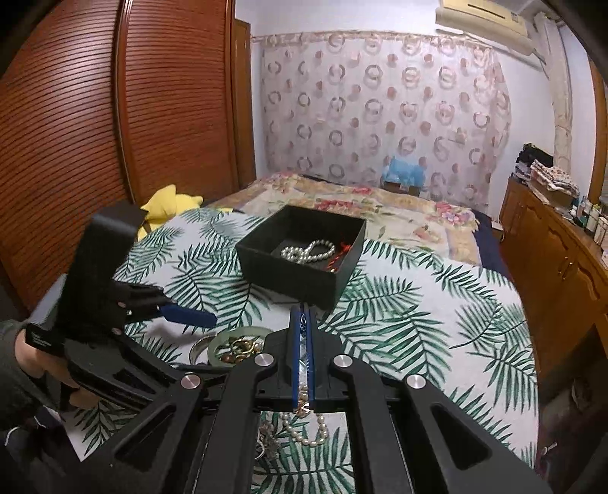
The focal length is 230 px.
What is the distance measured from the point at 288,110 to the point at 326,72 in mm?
537

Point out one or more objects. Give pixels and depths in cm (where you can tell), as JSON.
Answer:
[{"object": "black box", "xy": [304, 281], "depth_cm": 25.1}, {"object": "pearl strand", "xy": [307, 429]}]

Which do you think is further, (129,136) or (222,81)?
(222,81)

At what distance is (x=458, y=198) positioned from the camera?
168.0 cm

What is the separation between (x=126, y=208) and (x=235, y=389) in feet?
0.41

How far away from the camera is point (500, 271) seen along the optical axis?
29.05 inches

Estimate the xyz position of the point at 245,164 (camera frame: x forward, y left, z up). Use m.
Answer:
(1.477, 0.389, 0.627)

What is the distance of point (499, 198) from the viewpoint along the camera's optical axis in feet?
4.91

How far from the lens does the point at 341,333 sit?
0.23 m

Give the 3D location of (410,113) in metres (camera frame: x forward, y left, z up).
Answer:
(1.549, -0.902, 1.203)

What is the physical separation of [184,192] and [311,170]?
1.43 meters

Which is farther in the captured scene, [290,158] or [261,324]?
[290,158]

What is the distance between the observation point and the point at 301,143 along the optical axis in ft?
6.90

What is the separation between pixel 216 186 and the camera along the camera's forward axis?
130.0cm

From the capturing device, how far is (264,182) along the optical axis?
57.32 inches

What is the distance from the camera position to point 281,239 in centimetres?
37.4

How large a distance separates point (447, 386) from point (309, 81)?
2.32m

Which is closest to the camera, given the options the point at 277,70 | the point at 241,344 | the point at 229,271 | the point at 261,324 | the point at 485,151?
the point at 241,344
